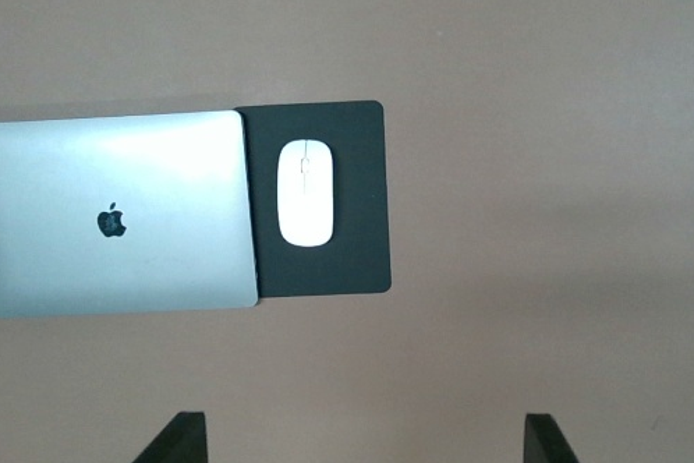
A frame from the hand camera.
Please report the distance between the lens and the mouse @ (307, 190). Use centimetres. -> 57.1 cm
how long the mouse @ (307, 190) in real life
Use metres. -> 0.112 m
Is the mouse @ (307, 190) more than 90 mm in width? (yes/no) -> no
